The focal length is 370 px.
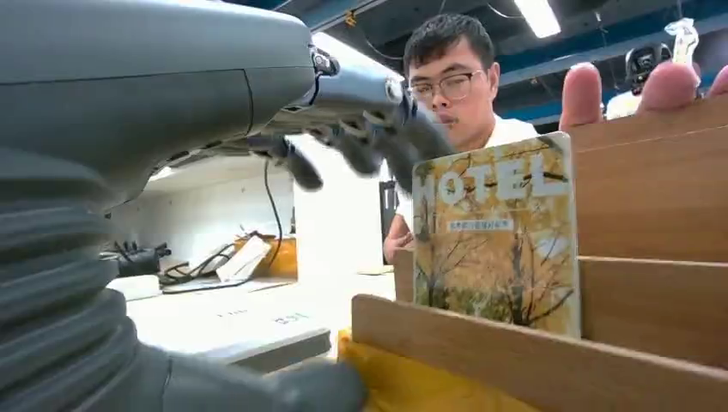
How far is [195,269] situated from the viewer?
0.649 metres

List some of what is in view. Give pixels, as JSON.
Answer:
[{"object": "card", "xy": [498, 233]}]
